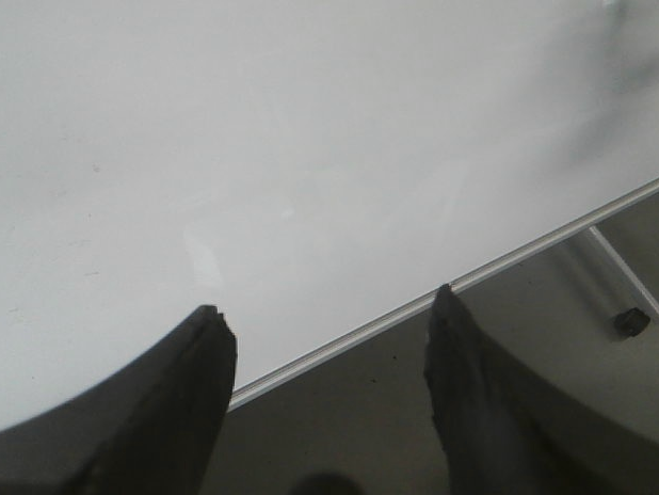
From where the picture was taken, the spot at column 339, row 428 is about 43.7 inches away.
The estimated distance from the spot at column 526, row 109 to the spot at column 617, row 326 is 39.6 inches.
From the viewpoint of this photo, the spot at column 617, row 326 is 48.6 inches away.
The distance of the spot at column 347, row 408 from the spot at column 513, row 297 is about 18.7 inches.
